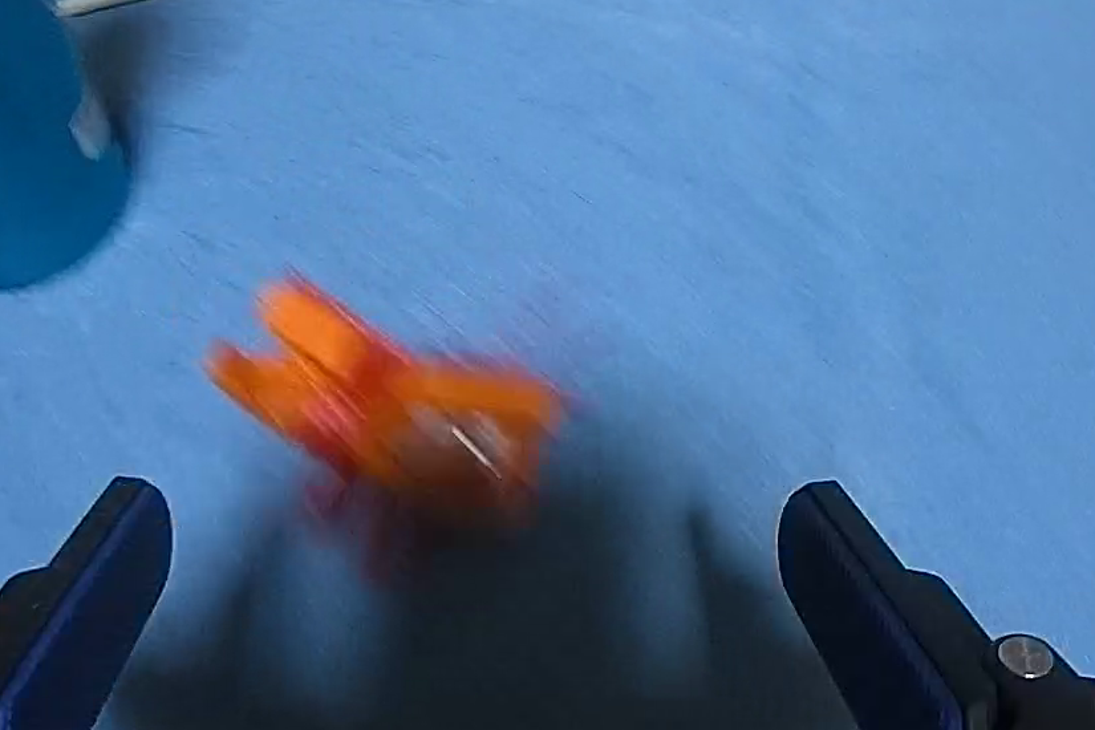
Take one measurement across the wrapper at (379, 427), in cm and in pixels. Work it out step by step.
Physical size ≈ 7.4 cm
Opposite edges: (208, 361), (536, 488)
Apparent size = √((536 − 208)² + (488 − 361)²) = 352 px
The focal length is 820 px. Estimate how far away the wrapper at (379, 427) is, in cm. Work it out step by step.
Depth = focal length × physical size / apparent size = 820 × 7.4 / 352 = 17.2 cm
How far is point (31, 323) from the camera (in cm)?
20.0
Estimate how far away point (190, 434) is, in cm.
17.8
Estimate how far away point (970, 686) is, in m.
0.064
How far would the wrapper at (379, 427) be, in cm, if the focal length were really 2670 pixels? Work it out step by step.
Depth = focal length × physical size / apparent size = 2670 × 7.4 / 352 = 56.1 cm
